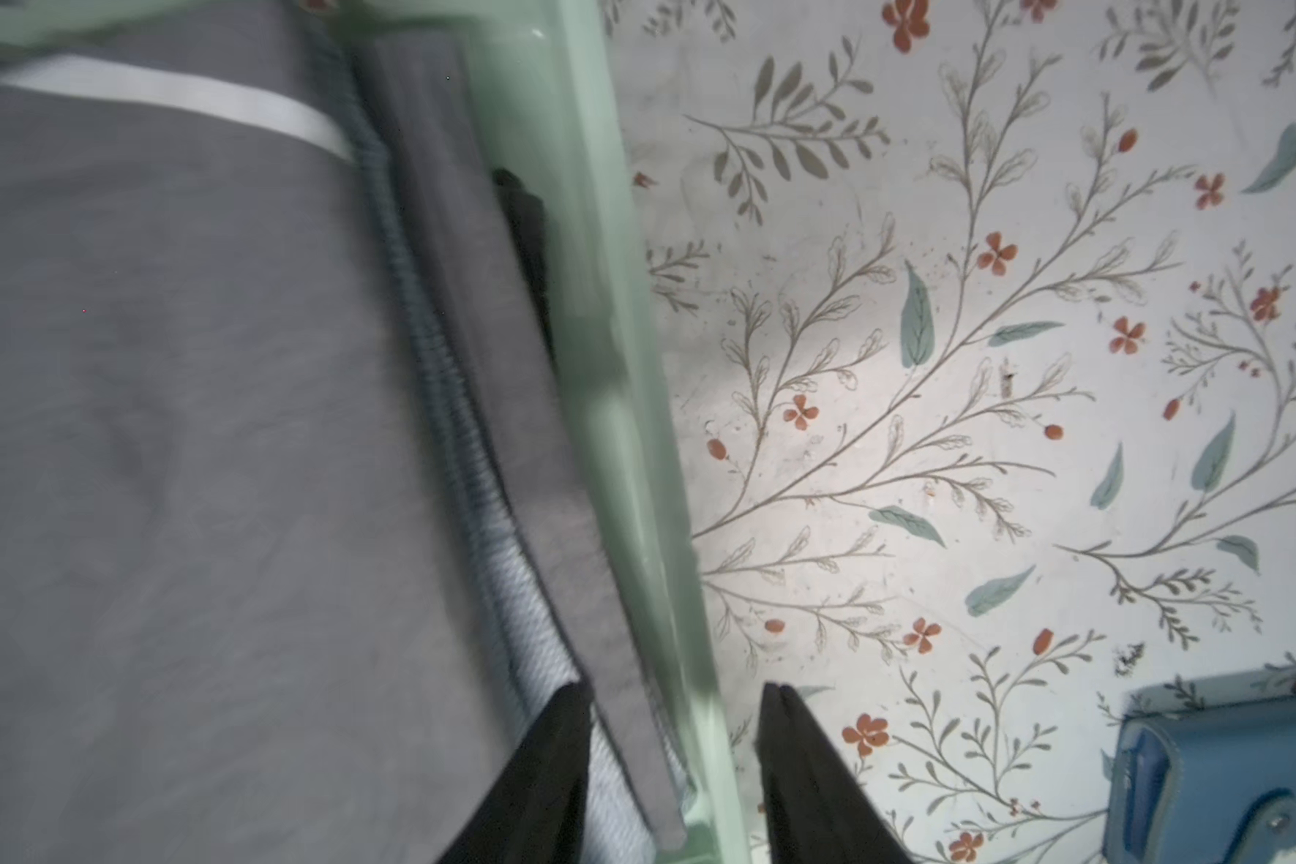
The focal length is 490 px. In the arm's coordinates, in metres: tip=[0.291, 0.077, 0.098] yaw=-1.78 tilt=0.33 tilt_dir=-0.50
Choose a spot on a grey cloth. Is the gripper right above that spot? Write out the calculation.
Grey cloth: at (251, 699)
Spot straight below the gripper: (664, 538)
Offset right in the image ≈ -0.111 m
Offset up in the image ≈ -0.021 m
Image right, in the arm's axes = (cos(yaw), sin(yaw)) = (cos(-1.78), sin(-1.78)) = (-0.208, -0.978)
Image up, in the arm's axes = (-sin(yaw), cos(yaw)) = (0.978, -0.208)
Move = offset right * image right + offset up * image up = -0.111 * (-0.208, -0.978) + (-0.021) * (0.978, -0.208) = (0.003, 0.113) m
New position = tip + move = (0.291, 0.077) + (0.003, 0.113) = (0.294, 0.190) m
Length of the move = sqrt(0.003^2 + 0.113^2) = 0.113 m
Lined up (within 0.02 m)? 0.113 >= 0.02, so no
